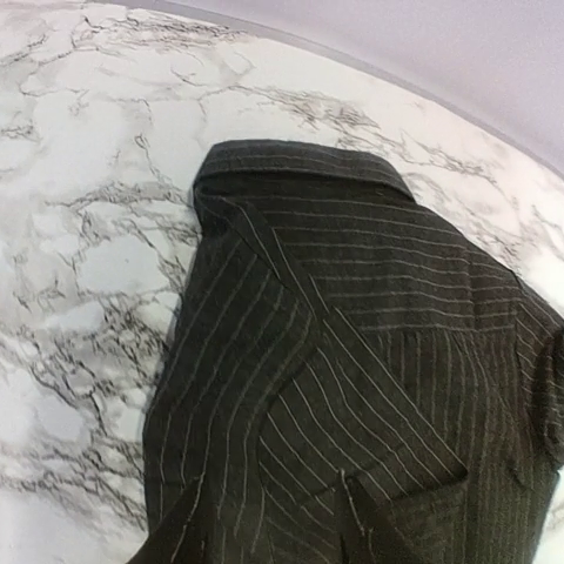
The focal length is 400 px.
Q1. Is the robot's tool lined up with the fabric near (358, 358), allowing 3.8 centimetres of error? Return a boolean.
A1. false

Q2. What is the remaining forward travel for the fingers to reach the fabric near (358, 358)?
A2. 15 centimetres

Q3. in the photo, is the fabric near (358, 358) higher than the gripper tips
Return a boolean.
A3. true

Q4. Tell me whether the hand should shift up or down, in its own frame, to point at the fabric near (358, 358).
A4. down

